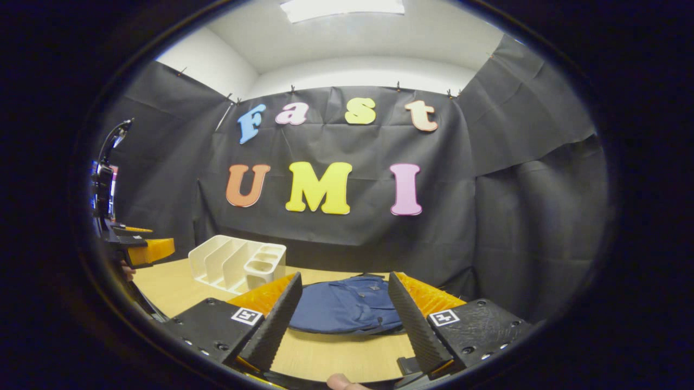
Comparing the schoolbag located at (347, 303) and pixel (310, 114), the more distant object is pixel (310, 114).
Measured from the camera, the bookshelf located at (238, 262) is 0.570 m away.
From the lens, pixel (260, 251) is about 0.618 m away.
A straight line from the bookshelf located at (238, 262) to the schoolbag located at (347, 303) would be 0.438 m long.
Of pixel (295, 80) and pixel (235, 227), the one sitting further away is pixel (295, 80).
Pixel (260, 251) and pixel (235, 227) are 0.473 m apart.
The 3D distance between pixel (295, 80) and pixel (295, 268) comes to 1.665 m.
In this image, the depth of pixel (266, 149) is roughly 0.998 m.
